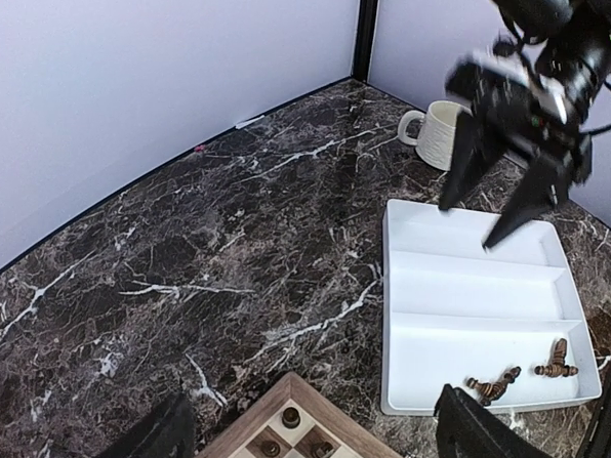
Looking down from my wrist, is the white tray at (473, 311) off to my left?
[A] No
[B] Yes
[A] No
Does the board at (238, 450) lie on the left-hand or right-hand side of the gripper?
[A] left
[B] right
[A] left
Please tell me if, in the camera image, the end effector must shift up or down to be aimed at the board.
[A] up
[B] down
[B] down
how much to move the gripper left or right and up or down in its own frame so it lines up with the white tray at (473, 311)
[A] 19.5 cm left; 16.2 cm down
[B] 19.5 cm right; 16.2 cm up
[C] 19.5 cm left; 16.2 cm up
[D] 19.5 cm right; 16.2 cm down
[D] 19.5 cm right; 16.2 cm down
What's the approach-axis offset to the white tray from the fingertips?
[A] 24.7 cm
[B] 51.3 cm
[A] 24.7 cm
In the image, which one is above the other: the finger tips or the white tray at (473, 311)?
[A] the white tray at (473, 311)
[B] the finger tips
[A] the white tray at (473, 311)
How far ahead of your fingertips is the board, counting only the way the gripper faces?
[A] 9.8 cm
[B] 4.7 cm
[A] 9.8 cm
